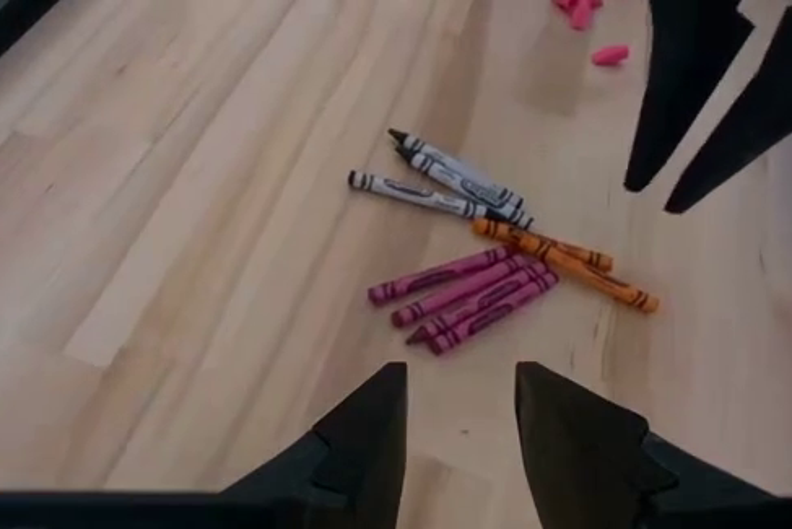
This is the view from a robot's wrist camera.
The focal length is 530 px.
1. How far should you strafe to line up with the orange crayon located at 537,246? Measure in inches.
2 in to the right
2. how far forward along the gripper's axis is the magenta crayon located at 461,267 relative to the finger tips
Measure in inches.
Approx. 7 in
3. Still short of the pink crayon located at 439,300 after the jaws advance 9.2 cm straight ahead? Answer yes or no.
Yes
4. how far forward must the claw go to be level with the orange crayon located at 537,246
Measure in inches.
Approx. 7 in
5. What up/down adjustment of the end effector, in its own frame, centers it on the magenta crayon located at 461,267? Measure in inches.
1 in down
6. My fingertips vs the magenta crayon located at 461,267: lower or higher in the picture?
Lower
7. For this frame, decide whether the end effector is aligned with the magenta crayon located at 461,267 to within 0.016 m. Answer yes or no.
No
